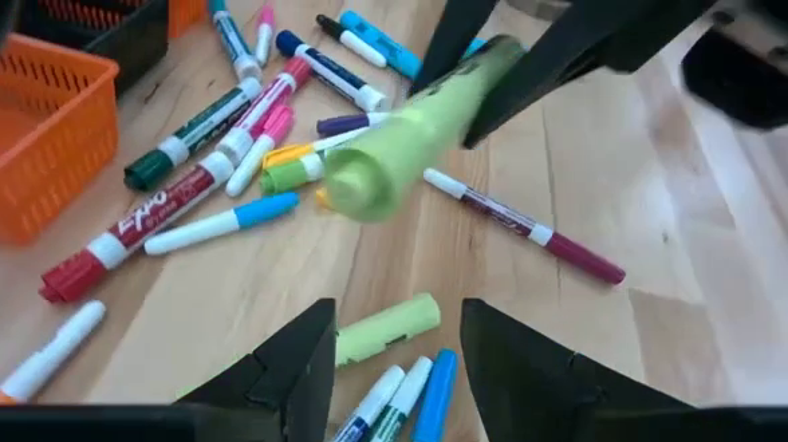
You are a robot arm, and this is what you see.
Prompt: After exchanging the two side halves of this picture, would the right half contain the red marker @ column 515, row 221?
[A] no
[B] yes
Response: [A]

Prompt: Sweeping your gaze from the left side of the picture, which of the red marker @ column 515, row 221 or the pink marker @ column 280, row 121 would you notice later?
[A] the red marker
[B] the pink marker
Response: [A]

